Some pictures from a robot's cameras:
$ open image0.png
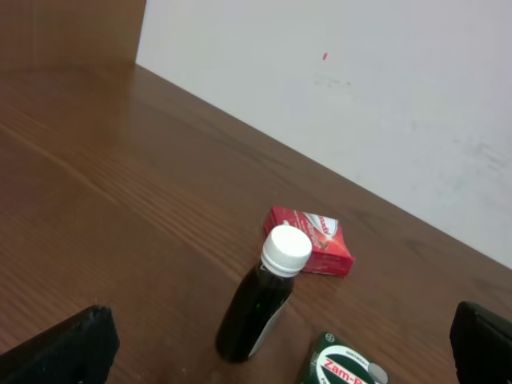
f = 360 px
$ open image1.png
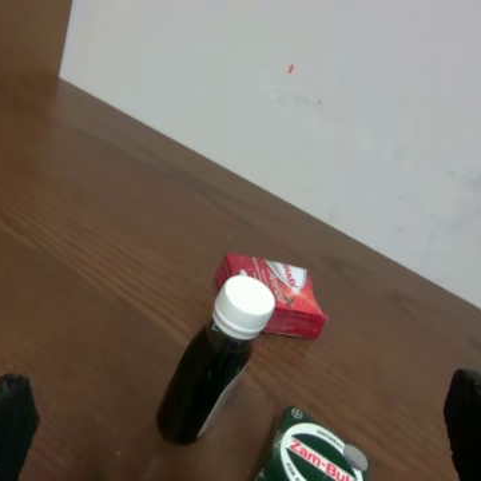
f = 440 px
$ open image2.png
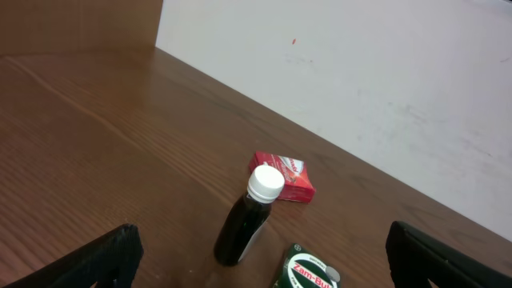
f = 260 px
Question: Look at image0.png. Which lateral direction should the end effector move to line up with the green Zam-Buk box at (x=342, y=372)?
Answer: Right

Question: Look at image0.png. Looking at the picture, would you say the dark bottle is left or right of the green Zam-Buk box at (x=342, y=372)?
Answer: Left

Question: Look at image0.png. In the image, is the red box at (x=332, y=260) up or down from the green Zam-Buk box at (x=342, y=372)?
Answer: Up

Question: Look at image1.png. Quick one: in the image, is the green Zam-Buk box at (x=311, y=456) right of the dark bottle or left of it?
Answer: Right

